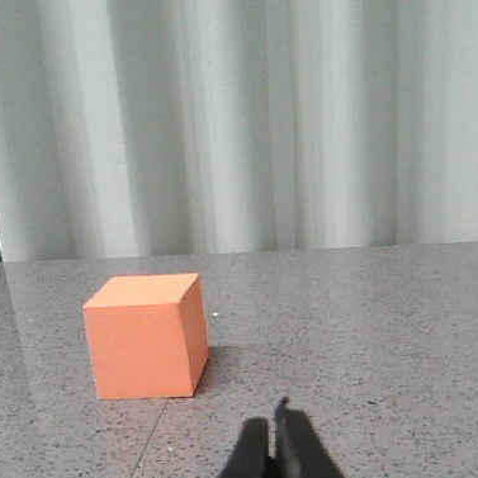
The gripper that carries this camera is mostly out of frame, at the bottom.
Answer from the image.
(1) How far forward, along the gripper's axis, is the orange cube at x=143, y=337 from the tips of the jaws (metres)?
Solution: 0.245
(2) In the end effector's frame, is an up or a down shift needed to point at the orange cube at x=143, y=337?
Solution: down
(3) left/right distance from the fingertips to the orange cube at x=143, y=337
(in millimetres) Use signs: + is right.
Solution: -78
